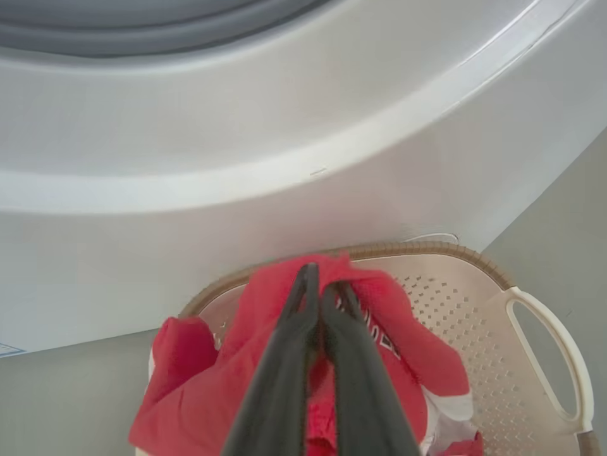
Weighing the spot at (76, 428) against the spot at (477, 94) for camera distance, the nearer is the spot at (477, 94).
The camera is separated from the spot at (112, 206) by 0.195m.
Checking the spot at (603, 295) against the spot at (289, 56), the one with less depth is the spot at (289, 56).
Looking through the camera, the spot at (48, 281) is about 0.251m away.
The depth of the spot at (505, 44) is 0.151m.
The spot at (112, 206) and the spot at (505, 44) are 0.240m apart.
